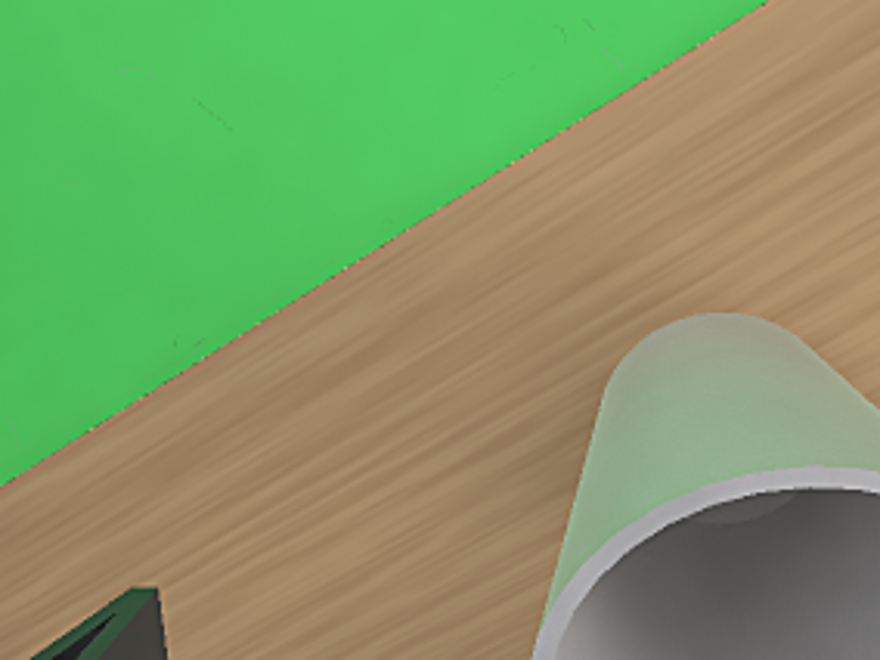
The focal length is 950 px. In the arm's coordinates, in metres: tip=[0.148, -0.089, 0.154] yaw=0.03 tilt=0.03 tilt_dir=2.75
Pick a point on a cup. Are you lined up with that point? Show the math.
Cup: at (766, 624)
Spot straight below the gripper: (562, 315)
Error right in the picture ~ 0.043 m
Error up in the picture ~ -0.052 m
Picture right, in the arm's axes = (cos(yaw), sin(yaw)) = (cos(0.03), sin(0.03)) = (1.000, 0.030)
Picture up, in the arm's axes = (-sin(yaw), cos(yaw)) = (-0.030, 1.000)
Move = error right * picture right + error up * picture up = 0.043 * (1.000, 0.030) + (-0.052) * (-0.030, 1.000) = (0.045, -0.051) m
Goal = tip + move = (0.148, -0.089) + (0.045, -0.051) = (0.193, -0.140) m
Distance to move = sqrt(0.045**2 + (-0.051)**2) = 0.068 m
Lined up (within 0.02 m)? 0.068 >= 0.02, so no
